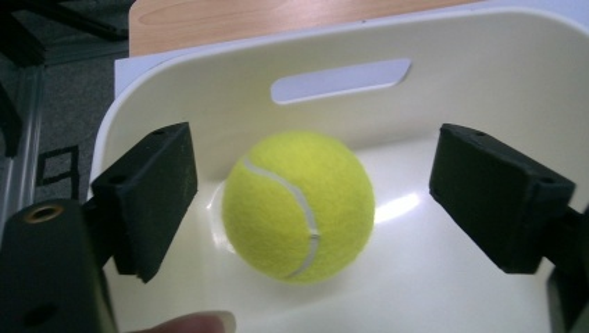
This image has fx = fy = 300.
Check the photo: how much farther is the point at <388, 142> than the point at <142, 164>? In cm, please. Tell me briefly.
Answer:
Something like 12.6 cm.
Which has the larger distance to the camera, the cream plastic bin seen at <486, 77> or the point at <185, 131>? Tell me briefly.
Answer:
Farther: the cream plastic bin seen at <486, 77>
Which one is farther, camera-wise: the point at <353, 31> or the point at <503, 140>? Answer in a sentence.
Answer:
The point at <503, 140> is the more distant one.
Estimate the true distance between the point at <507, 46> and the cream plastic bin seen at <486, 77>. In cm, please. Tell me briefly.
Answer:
~1.9 cm
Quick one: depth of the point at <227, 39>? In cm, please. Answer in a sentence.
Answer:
That's 27.4 cm.
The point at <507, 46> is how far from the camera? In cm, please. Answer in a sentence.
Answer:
I'd estimate 13.9 cm.
